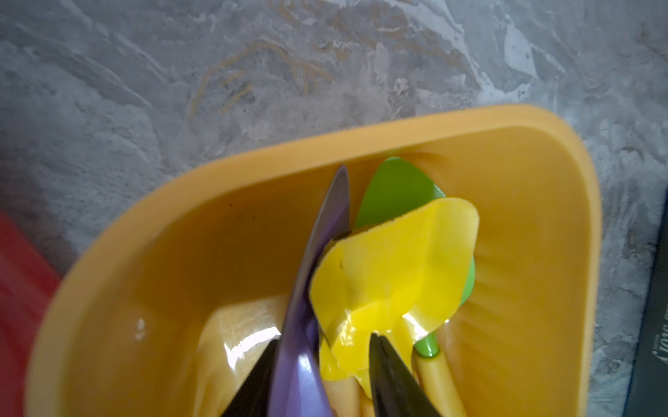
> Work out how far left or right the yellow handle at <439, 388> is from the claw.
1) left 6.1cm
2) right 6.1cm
2) right 6.1cm
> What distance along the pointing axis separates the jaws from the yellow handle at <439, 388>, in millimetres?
11mm
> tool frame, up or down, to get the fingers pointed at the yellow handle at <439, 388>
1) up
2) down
2) down
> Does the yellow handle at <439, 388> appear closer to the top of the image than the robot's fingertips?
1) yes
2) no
2) no
